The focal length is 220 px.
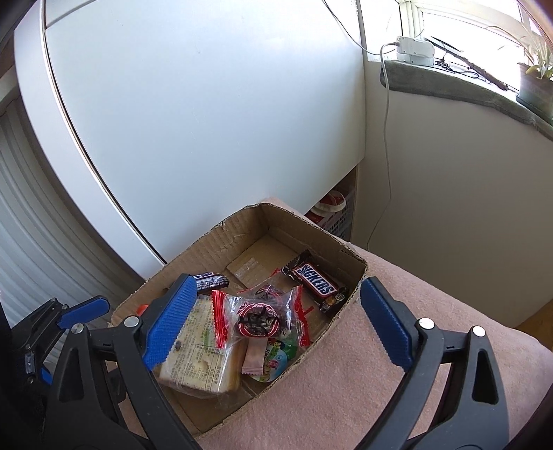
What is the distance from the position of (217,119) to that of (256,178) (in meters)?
0.125

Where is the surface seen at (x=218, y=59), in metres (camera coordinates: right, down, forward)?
(-0.074, -0.211, 0.207)

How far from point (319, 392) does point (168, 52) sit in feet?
1.285

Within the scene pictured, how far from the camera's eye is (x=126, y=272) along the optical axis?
364mm

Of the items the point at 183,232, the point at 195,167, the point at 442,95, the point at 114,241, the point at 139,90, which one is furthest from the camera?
the point at 442,95

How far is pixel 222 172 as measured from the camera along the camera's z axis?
30.1 cm

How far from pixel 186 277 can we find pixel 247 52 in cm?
29.5

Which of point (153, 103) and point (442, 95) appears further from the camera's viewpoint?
point (442, 95)

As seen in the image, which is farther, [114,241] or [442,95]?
[442,95]

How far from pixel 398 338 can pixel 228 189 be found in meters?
0.299

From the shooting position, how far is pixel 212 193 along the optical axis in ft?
0.992

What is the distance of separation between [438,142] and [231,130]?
494 millimetres

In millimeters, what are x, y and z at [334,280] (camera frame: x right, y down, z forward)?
(68, 65, 240)

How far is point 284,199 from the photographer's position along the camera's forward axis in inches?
17.00

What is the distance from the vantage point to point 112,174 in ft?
0.603

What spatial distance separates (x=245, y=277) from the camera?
26.3 centimetres

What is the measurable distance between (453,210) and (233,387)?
650mm

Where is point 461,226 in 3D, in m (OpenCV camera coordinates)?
(0.542, 0.011, 0.455)

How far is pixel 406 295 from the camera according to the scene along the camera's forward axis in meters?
0.206

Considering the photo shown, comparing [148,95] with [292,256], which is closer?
[148,95]

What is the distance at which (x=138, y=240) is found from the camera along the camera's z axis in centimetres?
23.6

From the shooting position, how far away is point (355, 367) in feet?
0.558

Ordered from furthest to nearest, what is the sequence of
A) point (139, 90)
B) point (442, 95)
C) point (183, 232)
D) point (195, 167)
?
point (442, 95), point (183, 232), point (195, 167), point (139, 90)
